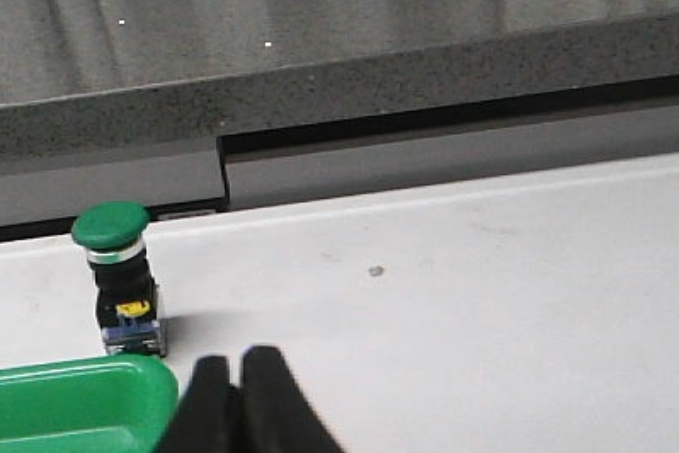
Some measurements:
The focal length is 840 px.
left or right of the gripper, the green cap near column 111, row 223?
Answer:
Left.
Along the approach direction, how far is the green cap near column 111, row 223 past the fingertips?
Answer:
Approx. 27.5cm.
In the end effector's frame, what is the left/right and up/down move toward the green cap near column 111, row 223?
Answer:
Left: 6.2cm / down: 8.9cm.
